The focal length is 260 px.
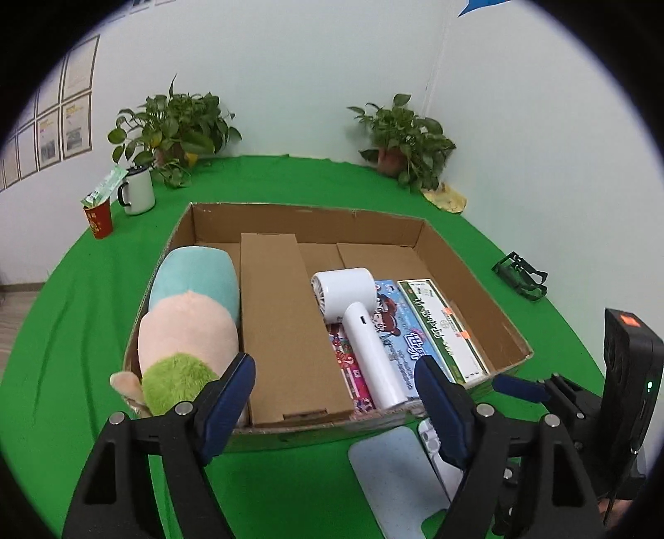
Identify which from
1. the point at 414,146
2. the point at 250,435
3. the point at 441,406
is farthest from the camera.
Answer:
the point at 414,146

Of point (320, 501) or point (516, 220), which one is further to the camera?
point (516, 220)

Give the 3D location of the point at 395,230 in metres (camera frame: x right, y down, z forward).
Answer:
(0.124, -0.116, 0.506)

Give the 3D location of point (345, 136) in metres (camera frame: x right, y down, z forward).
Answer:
(0.050, -0.734, 1.087)

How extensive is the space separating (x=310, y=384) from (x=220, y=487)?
0.14 metres

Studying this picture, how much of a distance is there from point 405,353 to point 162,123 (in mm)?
1026

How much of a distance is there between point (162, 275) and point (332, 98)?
1.15m

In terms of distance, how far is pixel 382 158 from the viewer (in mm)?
1071

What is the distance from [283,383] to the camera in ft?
0.63

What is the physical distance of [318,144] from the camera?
108.9 cm

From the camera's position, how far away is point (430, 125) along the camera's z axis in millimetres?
915

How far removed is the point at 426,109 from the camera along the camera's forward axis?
1.02m

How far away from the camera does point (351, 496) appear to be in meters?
0.18

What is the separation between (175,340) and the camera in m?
0.15

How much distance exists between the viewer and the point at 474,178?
0.81 metres

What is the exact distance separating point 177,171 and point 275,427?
921 millimetres

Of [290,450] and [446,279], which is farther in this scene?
[446,279]
